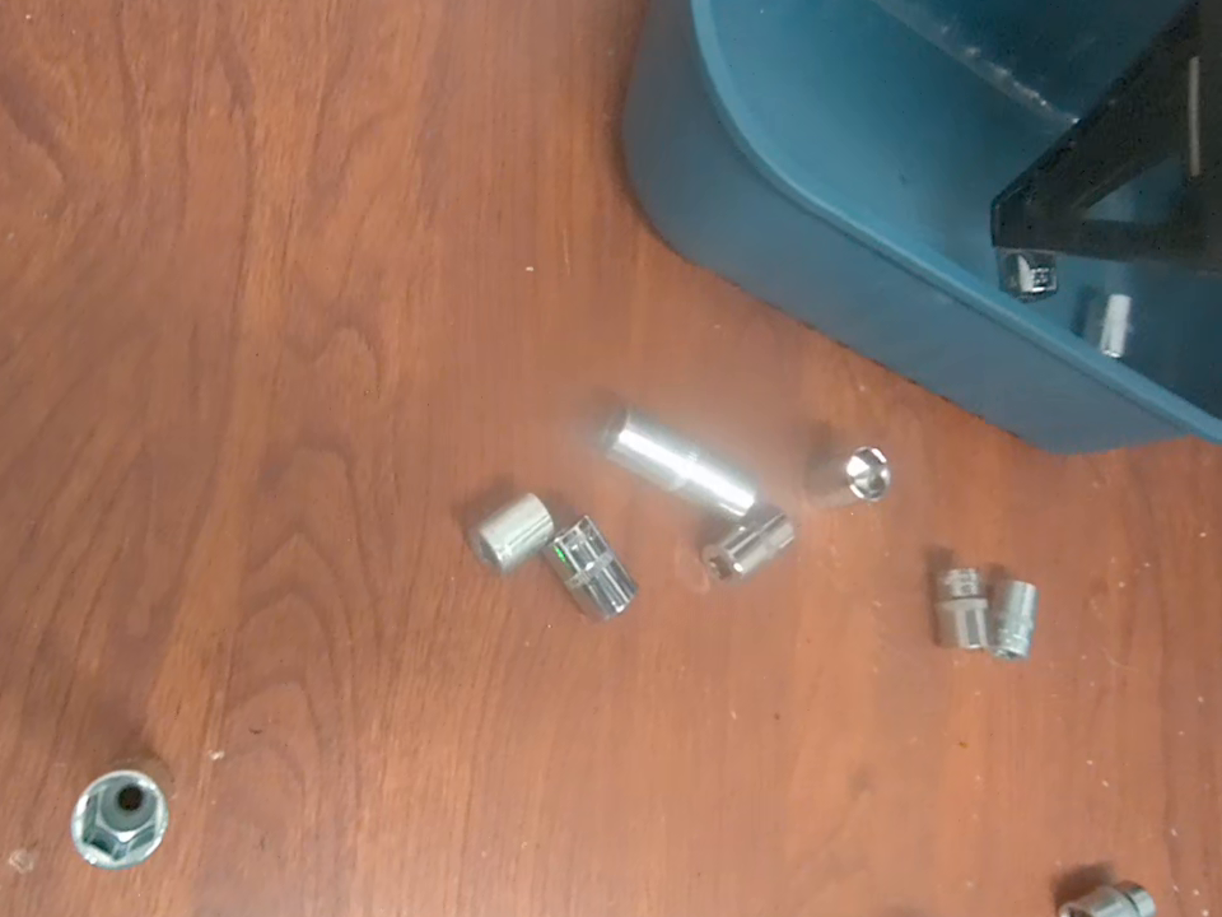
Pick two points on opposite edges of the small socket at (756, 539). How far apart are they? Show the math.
Actual size ≈ 2.8 cm
Edges: (713, 571), (788, 517)
Apparent size = √((788 - 713)² + (571 - 517)²) = 92 px
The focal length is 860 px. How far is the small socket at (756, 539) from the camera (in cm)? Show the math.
Depth = focal length · actual size / apparent size = 860 · 2.8 / 92 = 26.2 cm
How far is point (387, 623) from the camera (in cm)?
23.4
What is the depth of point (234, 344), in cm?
23.2
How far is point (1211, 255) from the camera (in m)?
0.223
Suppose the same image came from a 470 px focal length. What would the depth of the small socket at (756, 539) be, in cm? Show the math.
Depth = focal length · actual size / apparent size = 470 · 2.8 / 92 = 14.3 cm
